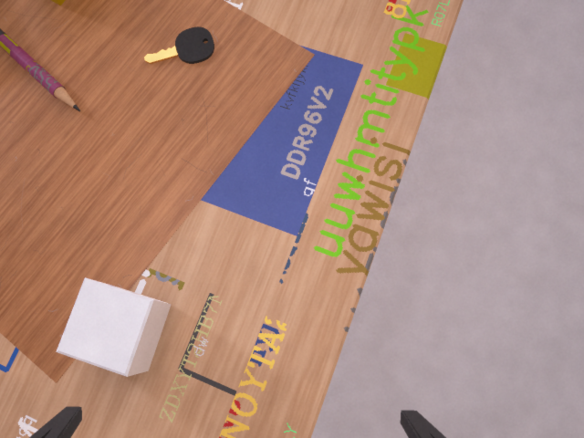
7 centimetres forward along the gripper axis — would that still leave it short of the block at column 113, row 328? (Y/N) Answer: Y
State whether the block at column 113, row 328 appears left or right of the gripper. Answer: left
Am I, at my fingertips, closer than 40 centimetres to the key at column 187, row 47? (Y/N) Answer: Y
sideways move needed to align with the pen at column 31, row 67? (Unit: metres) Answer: 0.16 metres to the left
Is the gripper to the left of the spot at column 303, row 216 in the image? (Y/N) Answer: Y
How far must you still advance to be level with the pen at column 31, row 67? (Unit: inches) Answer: around 8 inches
